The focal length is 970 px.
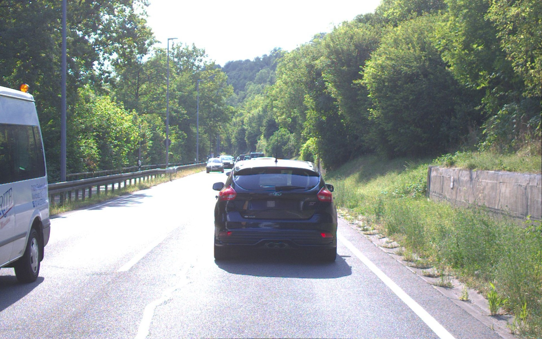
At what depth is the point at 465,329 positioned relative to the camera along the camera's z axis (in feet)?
27.8

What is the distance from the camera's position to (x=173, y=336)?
26.4 feet

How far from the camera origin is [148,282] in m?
11.4

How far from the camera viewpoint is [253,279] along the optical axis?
11775 millimetres

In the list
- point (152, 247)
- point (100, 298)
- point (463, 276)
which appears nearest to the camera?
point (100, 298)

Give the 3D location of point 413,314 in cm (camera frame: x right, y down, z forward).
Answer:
(137, 140, 920)

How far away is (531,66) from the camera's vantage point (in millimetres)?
22201

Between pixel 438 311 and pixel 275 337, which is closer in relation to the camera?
pixel 275 337

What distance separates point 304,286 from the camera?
1114 cm

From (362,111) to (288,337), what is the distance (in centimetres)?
4131

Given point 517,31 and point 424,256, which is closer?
point 424,256

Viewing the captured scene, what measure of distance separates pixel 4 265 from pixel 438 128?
2997cm

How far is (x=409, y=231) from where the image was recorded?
18.7 metres

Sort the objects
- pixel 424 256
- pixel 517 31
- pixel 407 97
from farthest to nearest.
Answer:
1. pixel 407 97
2. pixel 517 31
3. pixel 424 256

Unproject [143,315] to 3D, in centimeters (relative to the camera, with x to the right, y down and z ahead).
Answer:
(-117, 139, 905)

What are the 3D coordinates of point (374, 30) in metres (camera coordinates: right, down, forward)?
(5.02, -6.39, 46.07)

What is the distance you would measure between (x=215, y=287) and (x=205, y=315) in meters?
1.89

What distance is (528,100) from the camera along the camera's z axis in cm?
2571

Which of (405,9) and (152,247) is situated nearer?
(152,247)

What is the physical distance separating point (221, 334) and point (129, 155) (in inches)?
2272

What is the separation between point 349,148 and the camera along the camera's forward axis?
5594cm

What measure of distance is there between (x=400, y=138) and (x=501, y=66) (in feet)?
37.6

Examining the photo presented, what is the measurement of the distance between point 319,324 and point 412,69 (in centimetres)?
2886
